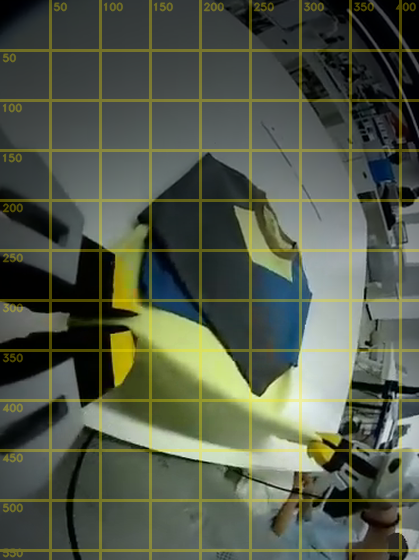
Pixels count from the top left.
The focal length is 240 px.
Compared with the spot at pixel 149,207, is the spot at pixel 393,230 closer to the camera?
No.
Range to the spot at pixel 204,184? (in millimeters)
279 millimetres.
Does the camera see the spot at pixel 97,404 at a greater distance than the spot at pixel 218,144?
No.
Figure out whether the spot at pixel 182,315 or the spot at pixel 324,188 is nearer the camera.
The spot at pixel 182,315.
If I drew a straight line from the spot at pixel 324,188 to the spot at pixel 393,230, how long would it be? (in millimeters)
3990 millimetres.
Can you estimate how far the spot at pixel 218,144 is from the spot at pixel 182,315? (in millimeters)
257 millimetres.
